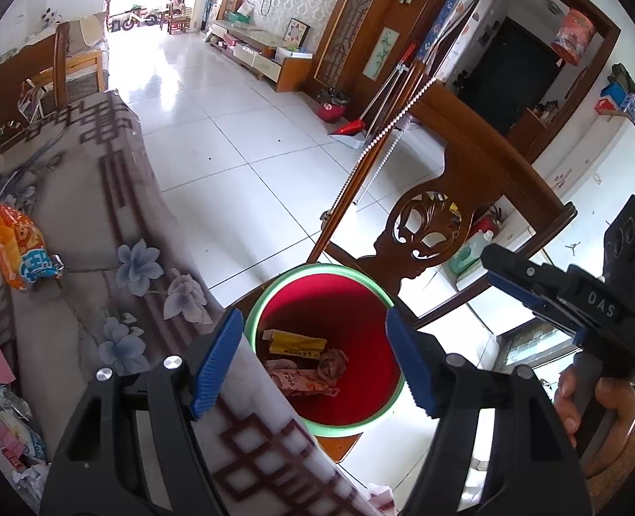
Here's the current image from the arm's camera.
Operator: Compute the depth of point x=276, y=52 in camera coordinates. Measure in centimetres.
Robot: That's 185.4 cm.
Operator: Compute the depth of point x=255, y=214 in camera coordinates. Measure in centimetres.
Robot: That's 125.0 cm.
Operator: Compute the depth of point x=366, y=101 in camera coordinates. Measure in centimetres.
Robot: That's 185.0 cm.
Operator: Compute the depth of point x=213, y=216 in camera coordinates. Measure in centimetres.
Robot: That's 116.0 cm.
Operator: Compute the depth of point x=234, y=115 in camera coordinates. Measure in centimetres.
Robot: That's 165.1 cm.
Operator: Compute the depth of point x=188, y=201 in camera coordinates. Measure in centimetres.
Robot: That's 115.2 cm.
